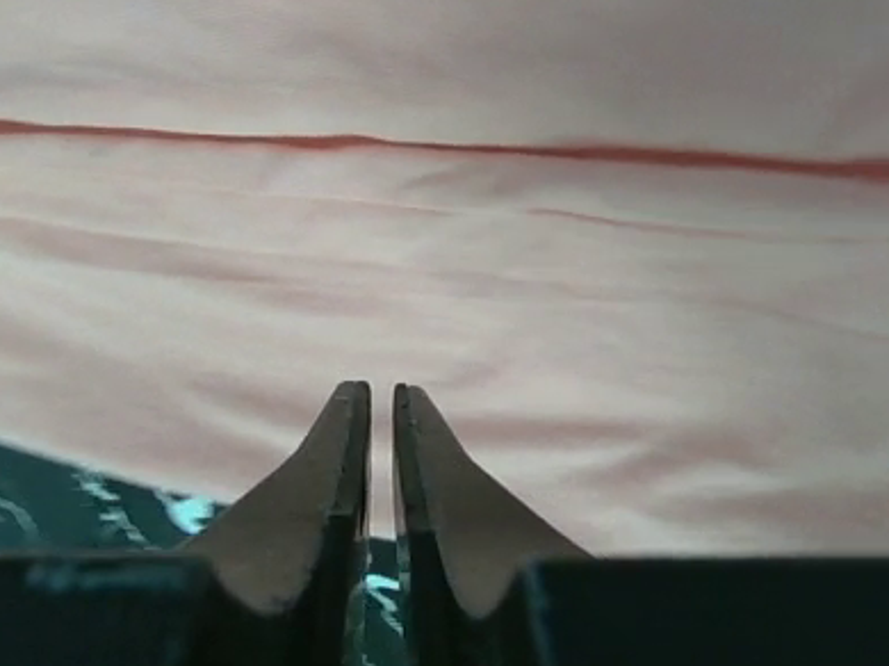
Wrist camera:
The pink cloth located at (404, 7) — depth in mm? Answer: 177
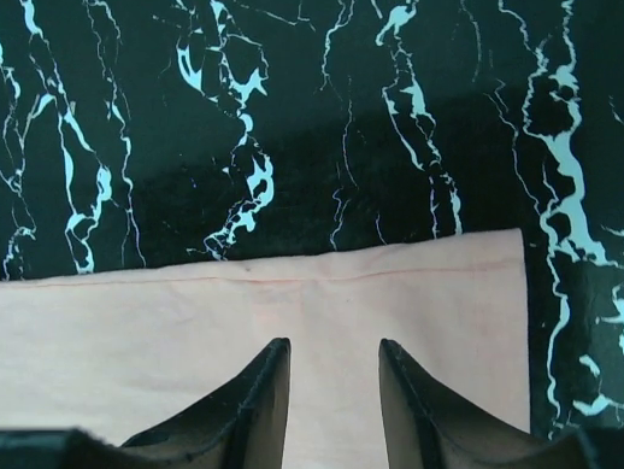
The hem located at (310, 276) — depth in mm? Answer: 258
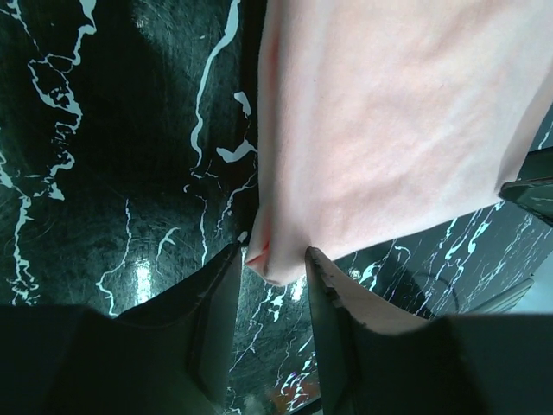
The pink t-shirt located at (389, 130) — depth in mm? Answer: 154
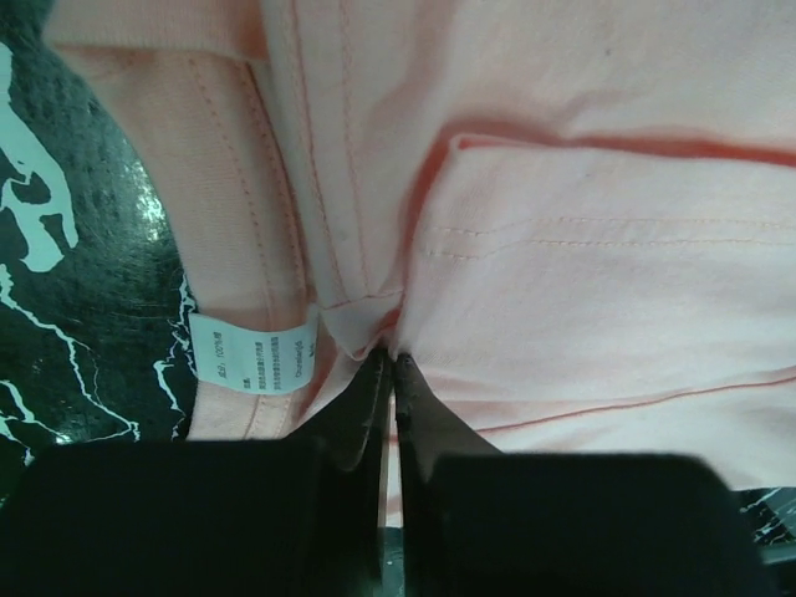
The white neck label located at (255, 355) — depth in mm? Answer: 129
